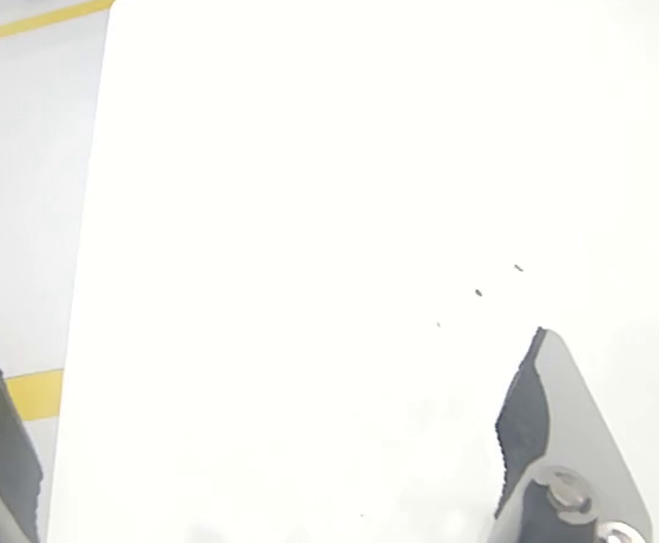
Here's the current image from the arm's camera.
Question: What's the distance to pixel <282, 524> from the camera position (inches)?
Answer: About 8.6 inches.

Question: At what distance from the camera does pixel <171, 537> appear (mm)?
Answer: Roughly 220 millimeters.

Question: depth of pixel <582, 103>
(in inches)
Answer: Looks like 13.4 inches.

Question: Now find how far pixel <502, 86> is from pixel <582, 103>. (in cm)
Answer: It's about 4.6 centimeters.

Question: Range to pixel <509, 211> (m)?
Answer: 0.300 meters.

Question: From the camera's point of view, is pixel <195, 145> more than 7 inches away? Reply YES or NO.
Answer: YES

